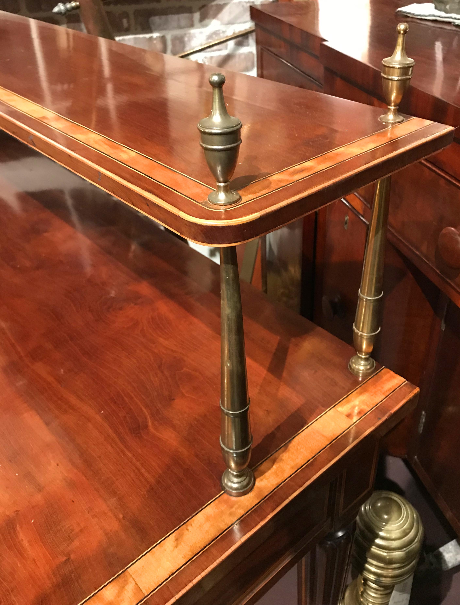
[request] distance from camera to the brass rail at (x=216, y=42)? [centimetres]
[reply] Its depth is about 182.0 cm.
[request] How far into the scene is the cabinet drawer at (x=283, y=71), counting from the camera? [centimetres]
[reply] 155.4 cm.
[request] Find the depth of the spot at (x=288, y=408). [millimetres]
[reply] Roughly 1018 mm.
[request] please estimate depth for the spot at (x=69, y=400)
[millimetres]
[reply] 1045 mm or so.
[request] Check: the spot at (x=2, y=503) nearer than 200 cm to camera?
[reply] yes
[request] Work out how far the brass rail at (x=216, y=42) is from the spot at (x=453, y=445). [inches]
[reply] Best guess: 42.8 in.
